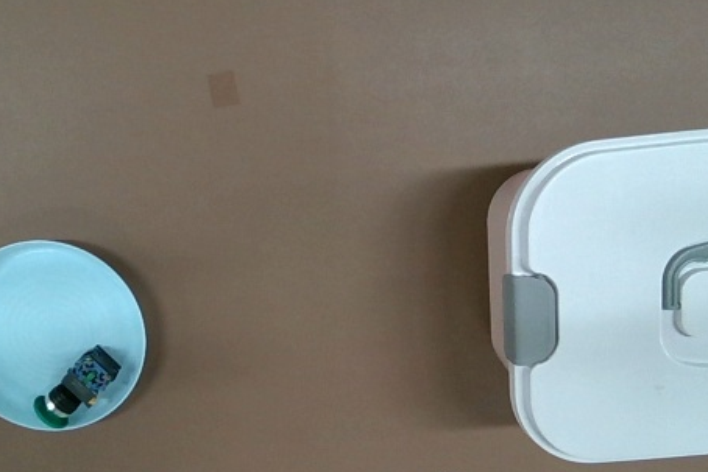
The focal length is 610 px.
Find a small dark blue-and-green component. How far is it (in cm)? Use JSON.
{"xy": [84, 380], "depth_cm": 55.6}
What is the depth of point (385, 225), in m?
0.57
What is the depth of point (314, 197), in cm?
56.1
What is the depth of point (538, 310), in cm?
42.4
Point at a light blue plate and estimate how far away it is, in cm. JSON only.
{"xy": [13, 320], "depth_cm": 57.7}
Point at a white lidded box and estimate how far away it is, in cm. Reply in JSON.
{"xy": [666, 398], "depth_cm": 43.8}
